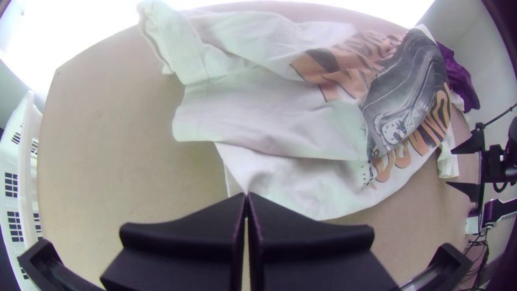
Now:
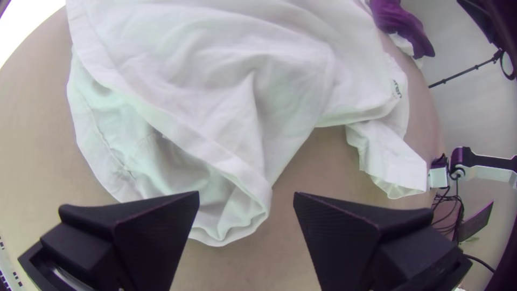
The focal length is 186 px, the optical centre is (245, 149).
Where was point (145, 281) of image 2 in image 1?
on the gripper
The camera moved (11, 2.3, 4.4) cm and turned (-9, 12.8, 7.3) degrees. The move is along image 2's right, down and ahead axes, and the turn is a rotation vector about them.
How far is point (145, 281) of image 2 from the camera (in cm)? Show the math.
In image 1: it moves with the camera, so can't triangulate
Depth ≈ 5.2 cm
